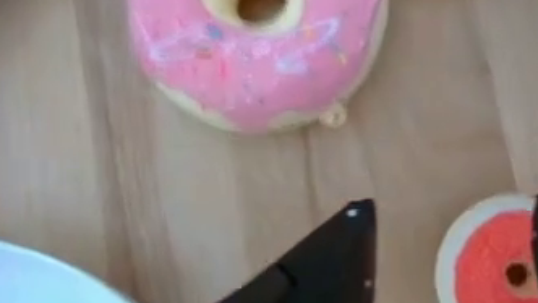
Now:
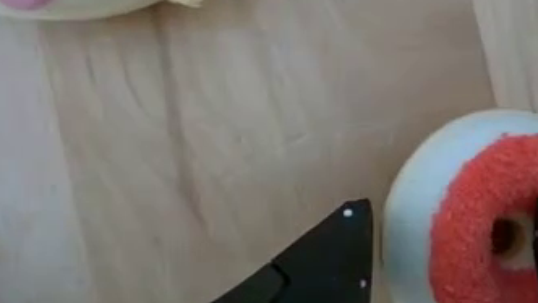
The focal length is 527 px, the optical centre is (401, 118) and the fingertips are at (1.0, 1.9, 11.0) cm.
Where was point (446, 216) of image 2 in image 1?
[466, 256]
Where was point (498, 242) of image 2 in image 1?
[512, 278]
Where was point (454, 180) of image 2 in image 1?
[476, 235]
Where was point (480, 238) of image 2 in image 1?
[492, 272]
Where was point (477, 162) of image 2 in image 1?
[493, 225]
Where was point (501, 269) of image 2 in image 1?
[513, 296]
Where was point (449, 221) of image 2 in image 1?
[469, 259]
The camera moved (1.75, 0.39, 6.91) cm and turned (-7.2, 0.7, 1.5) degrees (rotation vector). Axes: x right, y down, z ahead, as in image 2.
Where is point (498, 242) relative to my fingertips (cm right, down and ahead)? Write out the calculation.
Match in image 1: (512, 278)
Lens distortion: small
With the camera's turn undone = (512, 278) rotated by (7.2, -0.7, -1.5) degrees = (505, 205)
Disparity in y = 205 - 242 = -37 px
Pixels from centre = 205 - 118 = 87 px
Depth = (focal length * move down - pixels from centre * move ahead) / disparity = (527 * 0.39 - 87 * 6.91) / (-37) = (205.53 - 601.17) / (-37) = -395.64 / (-37) = 10.7 cm
Right of the camera = (x - centre x) * depth / focal length = (498 - 401) * 10.7 / 527 = 2.0 cm
Down from the camera = (y - centre y) * depth / focal length = (242 - 118) * 10.7 / 527 = 2.5 cm
Offset = (right, down, depth) - fingertips = (2.0, 2.5, 10.7) - (1.0, 1.9, 11.0) = (1.0, 0.6, -0.3) cm
If I closed now, would that point be between the fingertips? yes
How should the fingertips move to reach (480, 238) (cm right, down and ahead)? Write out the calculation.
Match in image 1: (492, 272)
Lens distortion: small
With the camera's turn undone = (492, 272) rotated by (7.2, -0.7, -1.5) degrees = (486, 200)
Disparity in y = 200 - 238 = -38 px
Pixels from centre = 200 - 118 = 82 px
Depth = (focal length * move down - pixels from centre * move ahead) / disparity = (527 * 0.39 - 82 * 6.91) / (-38) = (205.53 - 566.62) / (-38) = -361.09 / (-38) = 9.5 cm
Right of the camera = (x - centre x) * depth / focal length = (480 - 401) * 9.5 / 527 = 1.4 cm
Down from the camera = (y - centre y) * depth / focal length = (238 - 118) * 9.5 / 527 = 2.2 cm
Offset = (right, down, depth) - fingertips = (1.4, 2.2, 9.5) - (1.0, 1.9, 11.0) = (0.4, 0.3, -1.5) cm
If I closed now, would that point be between the fingertips? yes
